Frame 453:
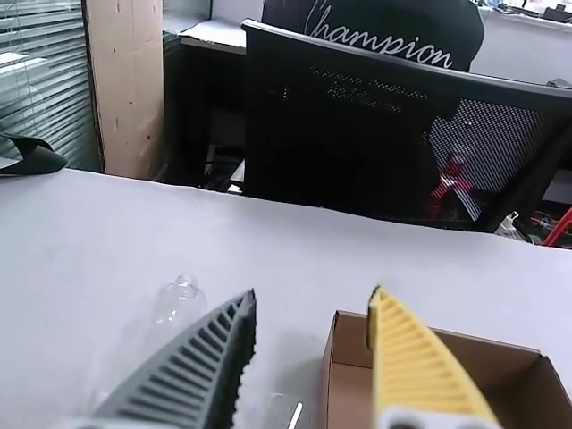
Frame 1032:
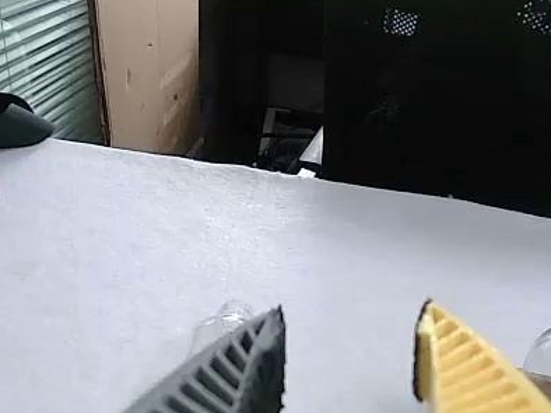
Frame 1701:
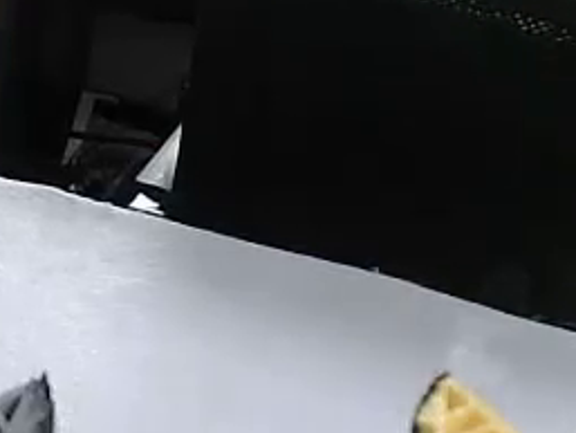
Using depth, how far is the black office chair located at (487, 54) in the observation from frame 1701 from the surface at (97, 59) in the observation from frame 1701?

142.2 centimetres

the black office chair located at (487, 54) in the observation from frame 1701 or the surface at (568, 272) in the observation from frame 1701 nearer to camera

the black office chair located at (487, 54) in the observation from frame 1701

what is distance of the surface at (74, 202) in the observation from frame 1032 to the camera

45.0 centimetres

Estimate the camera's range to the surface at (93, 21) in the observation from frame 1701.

184.6 centimetres

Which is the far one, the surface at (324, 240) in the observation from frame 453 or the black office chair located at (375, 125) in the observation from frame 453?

the black office chair located at (375, 125) in the observation from frame 453

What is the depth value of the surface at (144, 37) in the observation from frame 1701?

185.5 centimetres

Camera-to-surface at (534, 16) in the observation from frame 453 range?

185.8 centimetres

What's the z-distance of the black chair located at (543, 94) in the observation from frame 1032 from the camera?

52.8 centimetres

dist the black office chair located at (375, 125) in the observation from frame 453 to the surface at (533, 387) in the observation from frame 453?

36.4 centimetres

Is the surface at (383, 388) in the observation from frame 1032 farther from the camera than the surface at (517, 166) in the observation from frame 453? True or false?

false

